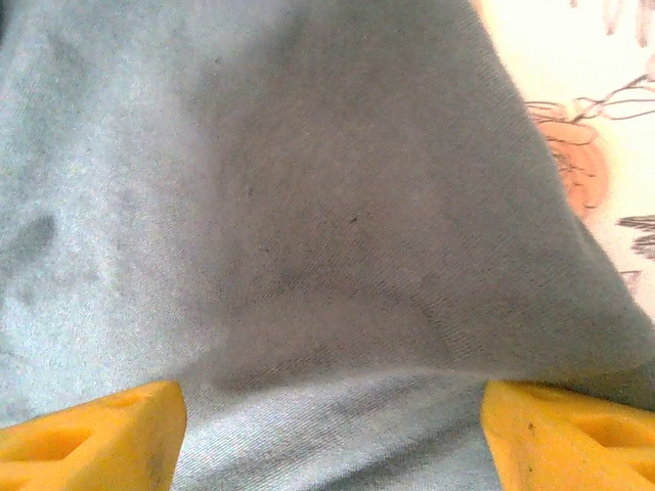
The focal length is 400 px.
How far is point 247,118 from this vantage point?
0.107 metres

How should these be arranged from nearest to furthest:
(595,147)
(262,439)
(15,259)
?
(595,147), (262,439), (15,259)

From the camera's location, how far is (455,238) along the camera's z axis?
0.089 meters

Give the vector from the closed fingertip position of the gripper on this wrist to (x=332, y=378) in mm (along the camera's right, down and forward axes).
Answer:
(-1, -3, 3)

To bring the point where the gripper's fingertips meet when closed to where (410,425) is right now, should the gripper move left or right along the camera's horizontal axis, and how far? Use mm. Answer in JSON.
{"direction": "right", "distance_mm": 18}

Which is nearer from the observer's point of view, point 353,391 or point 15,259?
point 353,391

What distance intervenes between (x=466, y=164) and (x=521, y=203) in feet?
0.047

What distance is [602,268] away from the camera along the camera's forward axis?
0.081m

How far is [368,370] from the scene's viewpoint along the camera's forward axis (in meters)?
0.094

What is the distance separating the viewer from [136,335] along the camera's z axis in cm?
12.0

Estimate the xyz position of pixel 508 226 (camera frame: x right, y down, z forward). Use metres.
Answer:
(0.038, -0.004, 0.085)

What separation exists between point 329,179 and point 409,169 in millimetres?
20

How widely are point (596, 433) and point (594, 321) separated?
21mm

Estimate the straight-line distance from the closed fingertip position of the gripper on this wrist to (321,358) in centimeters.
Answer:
1.0

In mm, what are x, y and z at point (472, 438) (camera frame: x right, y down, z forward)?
(34, 46, 95)

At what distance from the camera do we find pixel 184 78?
0.111 meters

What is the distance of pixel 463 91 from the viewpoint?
8.8 cm

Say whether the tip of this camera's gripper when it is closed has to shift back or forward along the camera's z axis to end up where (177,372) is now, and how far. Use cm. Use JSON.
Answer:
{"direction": "forward", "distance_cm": 2.2}

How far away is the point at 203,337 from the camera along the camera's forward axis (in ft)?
0.373

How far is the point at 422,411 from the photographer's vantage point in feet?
0.313

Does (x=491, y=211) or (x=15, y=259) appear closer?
(x=491, y=211)

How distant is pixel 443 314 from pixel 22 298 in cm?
13.4

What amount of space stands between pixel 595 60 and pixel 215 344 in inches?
4.43

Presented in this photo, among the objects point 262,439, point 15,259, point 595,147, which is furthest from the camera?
point 15,259

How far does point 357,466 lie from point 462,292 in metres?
0.051

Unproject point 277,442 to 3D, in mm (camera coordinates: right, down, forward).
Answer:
(-13, 51, 102)

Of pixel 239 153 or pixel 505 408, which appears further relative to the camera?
pixel 239 153
